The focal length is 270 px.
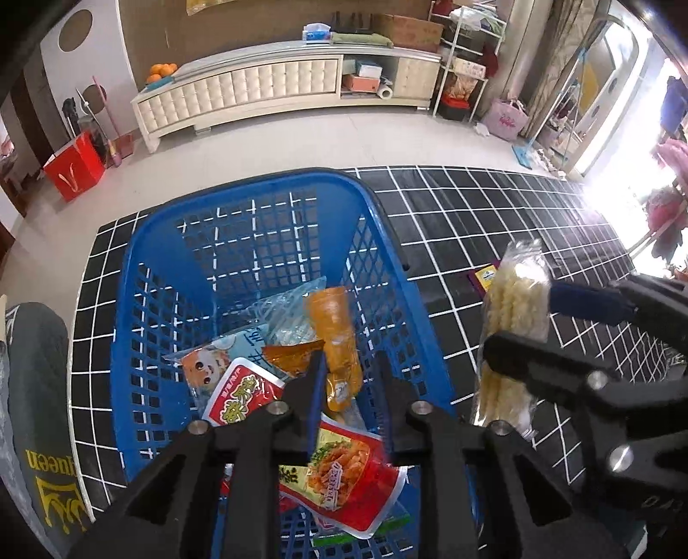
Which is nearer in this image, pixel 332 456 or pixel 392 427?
pixel 392 427

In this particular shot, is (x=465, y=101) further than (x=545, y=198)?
Yes

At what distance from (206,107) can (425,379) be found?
149.1 cm

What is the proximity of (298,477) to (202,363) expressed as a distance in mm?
99

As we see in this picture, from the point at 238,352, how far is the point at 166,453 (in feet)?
0.416

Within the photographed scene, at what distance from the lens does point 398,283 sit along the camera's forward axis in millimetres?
138

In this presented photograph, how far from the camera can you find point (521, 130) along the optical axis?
4.083 ft

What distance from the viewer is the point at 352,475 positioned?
133mm

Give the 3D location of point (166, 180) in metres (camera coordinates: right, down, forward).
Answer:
(-0.839, -0.497, 0.934)

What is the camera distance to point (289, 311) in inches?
8.57

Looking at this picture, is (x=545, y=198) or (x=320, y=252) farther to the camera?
(x=545, y=198)

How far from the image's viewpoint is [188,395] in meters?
0.158

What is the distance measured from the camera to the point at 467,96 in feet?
3.875

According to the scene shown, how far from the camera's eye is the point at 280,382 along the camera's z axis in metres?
0.161

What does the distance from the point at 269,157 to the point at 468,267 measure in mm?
1020

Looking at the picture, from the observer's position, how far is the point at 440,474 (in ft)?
0.169

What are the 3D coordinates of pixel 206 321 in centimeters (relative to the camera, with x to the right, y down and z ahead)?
(-14.0, 3.3, 23.4)

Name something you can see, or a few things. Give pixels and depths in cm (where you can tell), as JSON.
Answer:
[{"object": "white cabinet", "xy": [275, 90], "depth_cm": 102.5}, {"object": "blue plastic basket", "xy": [241, 202], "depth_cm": 16.7}, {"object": "red bag", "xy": [75, 170]}, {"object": "orange packet", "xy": [338, 340], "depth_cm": 18.0}]
